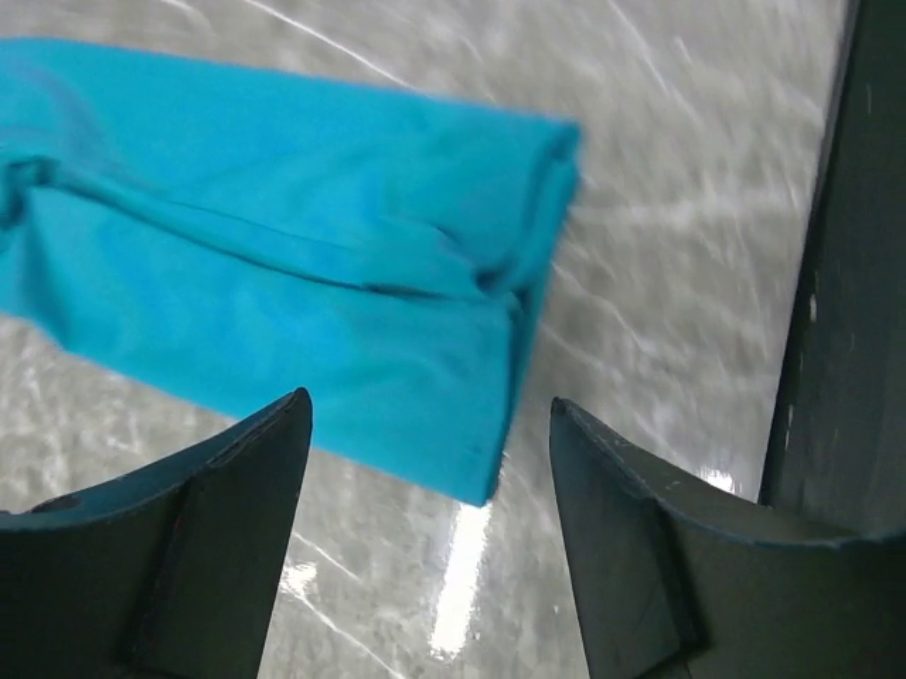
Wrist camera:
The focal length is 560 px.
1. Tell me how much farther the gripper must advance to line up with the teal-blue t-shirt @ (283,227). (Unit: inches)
Around 7.3in
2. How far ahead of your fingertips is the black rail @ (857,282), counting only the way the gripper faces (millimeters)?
Around 106mm
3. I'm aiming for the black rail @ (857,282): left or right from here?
Right
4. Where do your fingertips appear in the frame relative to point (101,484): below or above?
Above
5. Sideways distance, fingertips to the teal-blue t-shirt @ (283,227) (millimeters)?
99mm left
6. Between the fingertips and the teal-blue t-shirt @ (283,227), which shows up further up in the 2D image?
The teal-blue t-shirt @ (283,227)
